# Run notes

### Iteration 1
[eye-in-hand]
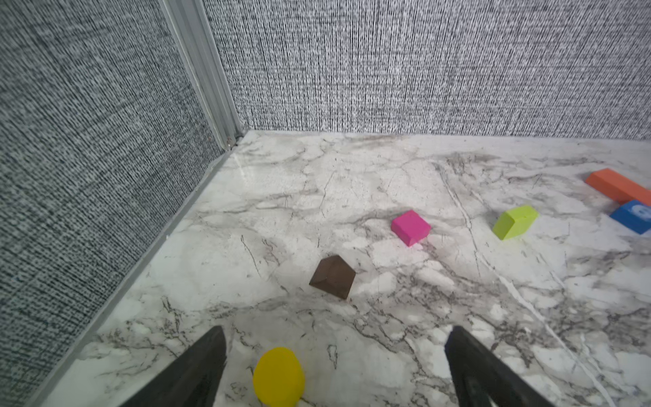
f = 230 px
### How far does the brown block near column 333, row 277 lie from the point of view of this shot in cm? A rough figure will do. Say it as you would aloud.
twenty-one centimetres


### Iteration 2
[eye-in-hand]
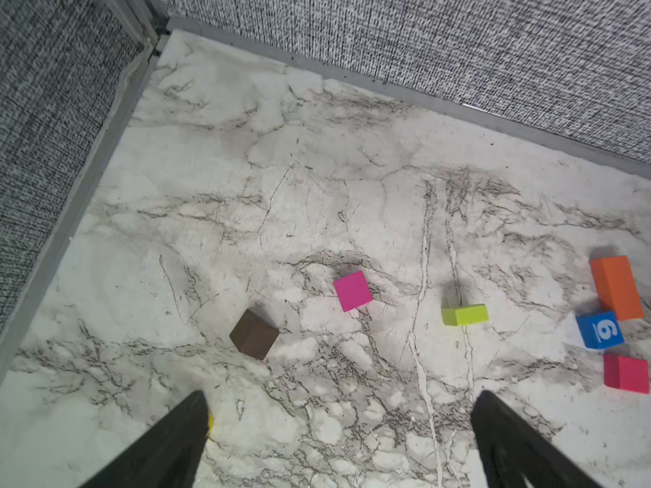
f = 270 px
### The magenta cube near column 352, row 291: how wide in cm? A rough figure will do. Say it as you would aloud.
three centimetres

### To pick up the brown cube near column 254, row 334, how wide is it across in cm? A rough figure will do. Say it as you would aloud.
four centimetres

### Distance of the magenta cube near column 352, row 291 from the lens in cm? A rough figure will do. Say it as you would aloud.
twenty-six centimetres


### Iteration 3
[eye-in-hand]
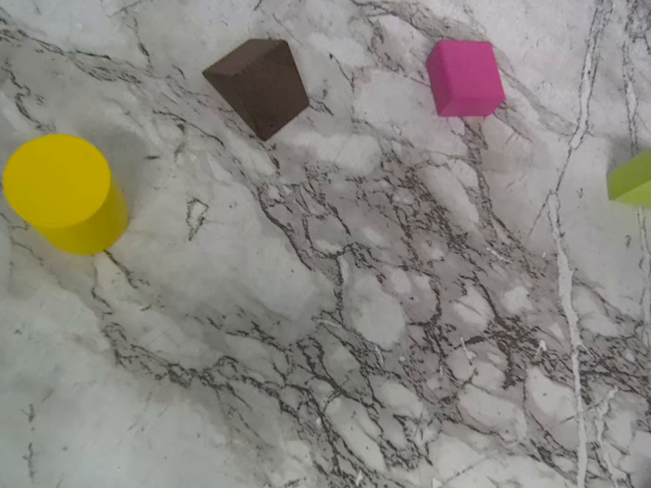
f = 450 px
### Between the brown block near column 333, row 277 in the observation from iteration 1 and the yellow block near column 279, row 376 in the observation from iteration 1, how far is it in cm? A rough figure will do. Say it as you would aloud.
eight centimetres

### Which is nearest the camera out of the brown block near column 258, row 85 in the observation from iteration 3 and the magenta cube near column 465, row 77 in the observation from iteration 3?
the brown block

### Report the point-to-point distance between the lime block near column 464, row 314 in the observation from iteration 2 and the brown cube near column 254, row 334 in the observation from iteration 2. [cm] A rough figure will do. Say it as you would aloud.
nineteen centimetres

